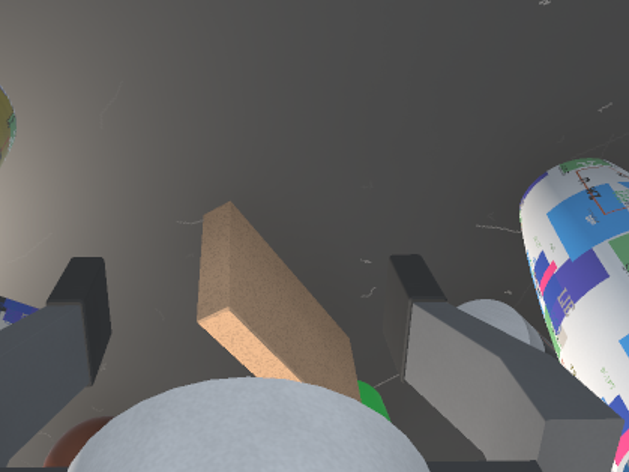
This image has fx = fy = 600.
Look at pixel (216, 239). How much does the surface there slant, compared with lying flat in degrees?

90°

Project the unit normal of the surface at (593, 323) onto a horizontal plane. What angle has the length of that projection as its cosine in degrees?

5°

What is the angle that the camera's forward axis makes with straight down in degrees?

42°

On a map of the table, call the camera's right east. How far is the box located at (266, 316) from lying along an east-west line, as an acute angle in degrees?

61°

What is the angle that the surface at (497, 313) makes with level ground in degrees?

90°

